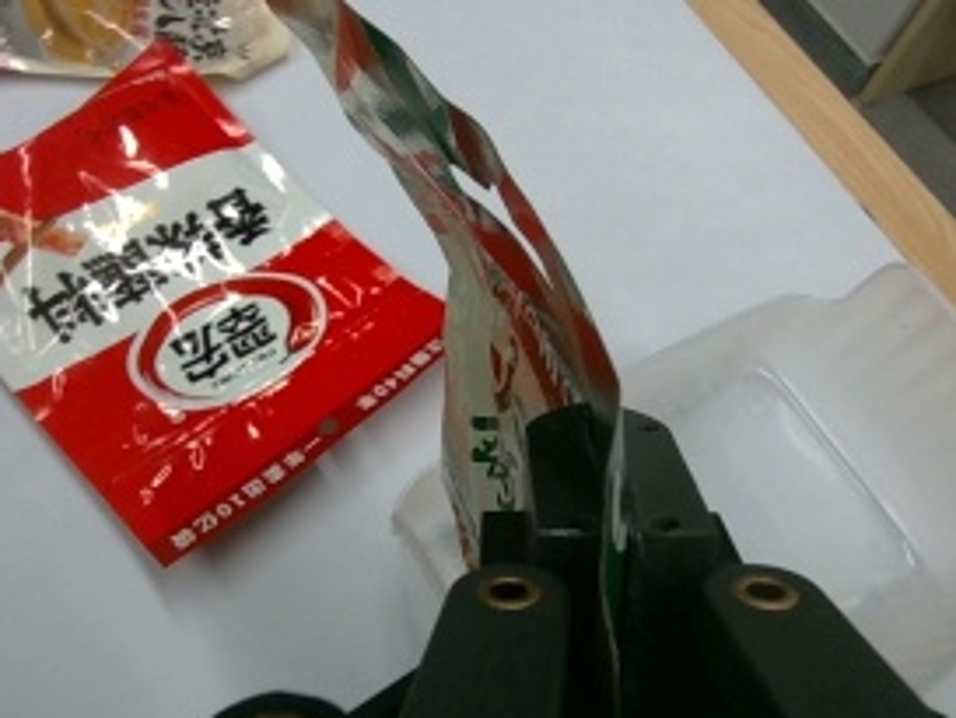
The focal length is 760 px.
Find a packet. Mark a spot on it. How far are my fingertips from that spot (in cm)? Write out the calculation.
Where the fingertips would meet: pixel (583, 478), depth ≈ 11.2 cm
Packet: pixel (187, 320), depth ≈ 32.5 cm
Ahead = object depth − fingertip depth = 32.5 − 11.2 = 21.3 cm
Right of the fingertips ≈ -15.3 cm
Down from the fingertips ≈ -5.2 cm
Distance = √(ahead² + right² + down²) = √(21.3² + (-15.3)² + (-5.2)²) = 26.7 cm
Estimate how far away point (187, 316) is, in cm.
32.6
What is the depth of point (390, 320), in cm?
33.4
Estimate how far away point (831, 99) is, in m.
0.53
